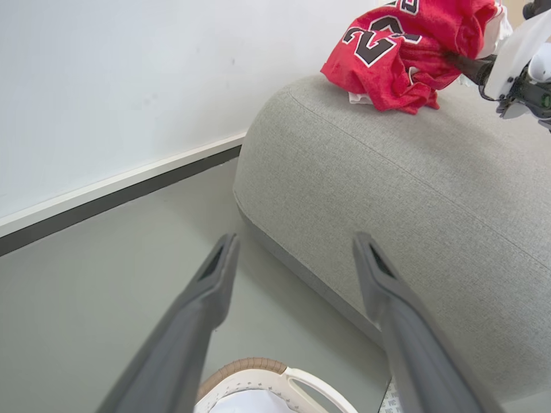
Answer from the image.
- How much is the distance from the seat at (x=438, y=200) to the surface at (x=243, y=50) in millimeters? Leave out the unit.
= 495
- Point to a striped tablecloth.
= striped tablecloth not found
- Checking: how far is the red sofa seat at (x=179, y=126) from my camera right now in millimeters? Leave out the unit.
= can't see any red sofa seat
